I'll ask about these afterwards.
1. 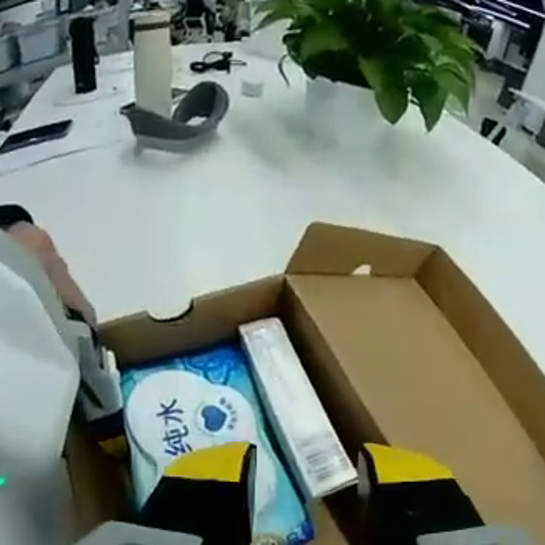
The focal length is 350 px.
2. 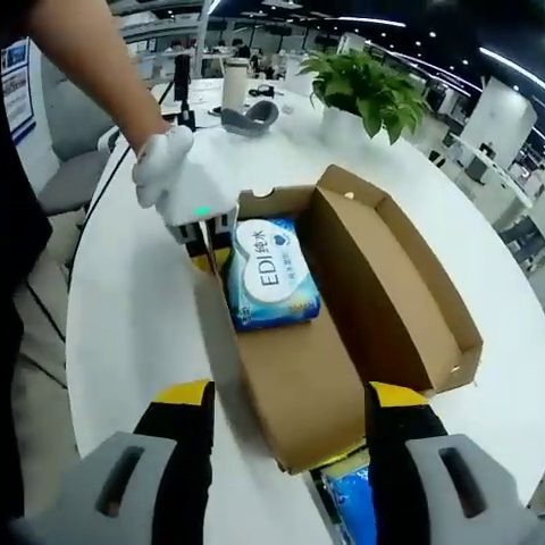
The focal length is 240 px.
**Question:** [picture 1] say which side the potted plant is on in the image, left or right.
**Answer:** right

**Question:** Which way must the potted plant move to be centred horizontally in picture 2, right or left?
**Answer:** left

